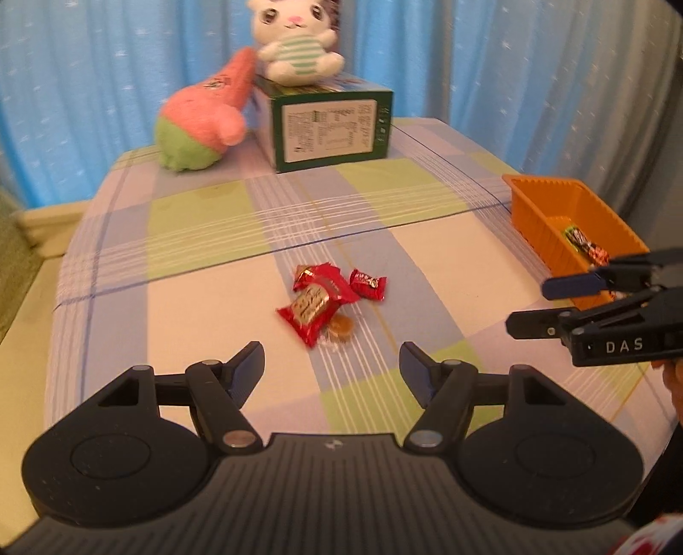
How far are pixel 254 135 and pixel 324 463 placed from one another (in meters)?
0.639

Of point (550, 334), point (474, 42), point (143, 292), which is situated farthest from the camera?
point (474, 42)

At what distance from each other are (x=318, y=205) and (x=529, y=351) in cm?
31.6

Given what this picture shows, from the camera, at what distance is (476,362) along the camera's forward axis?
0.875ft

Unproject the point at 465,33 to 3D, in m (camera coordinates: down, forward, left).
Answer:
(-0.628, 0.621, -0.353)

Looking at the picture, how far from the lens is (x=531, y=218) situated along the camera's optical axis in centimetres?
36.6

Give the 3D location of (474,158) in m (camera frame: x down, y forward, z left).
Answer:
(-0.229, 0.580, -0.290)

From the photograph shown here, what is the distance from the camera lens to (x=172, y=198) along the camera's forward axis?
0.427 metres

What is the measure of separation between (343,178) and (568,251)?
1.104 feet

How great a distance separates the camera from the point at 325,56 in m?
0.400

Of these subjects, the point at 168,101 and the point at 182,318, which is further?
the point at 168,101

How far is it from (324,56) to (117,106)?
0.662m

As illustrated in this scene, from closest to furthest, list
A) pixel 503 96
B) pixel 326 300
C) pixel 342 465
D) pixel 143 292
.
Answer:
pixel 342 465 < pixel 326 300 < pixel 143 292 < pixel 503 96

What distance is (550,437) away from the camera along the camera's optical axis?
0.051 metres

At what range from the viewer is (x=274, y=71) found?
1.259 feet

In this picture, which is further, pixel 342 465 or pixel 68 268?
pixel 68 268

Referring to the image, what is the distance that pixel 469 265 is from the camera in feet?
1.174

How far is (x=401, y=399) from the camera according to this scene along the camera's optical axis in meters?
0.242

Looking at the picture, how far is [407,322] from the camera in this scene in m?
0.298

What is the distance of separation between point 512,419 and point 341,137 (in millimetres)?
488

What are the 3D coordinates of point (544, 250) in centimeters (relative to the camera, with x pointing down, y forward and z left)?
(-2.6, 35.9, -28.3)

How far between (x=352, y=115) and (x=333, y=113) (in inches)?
1.33
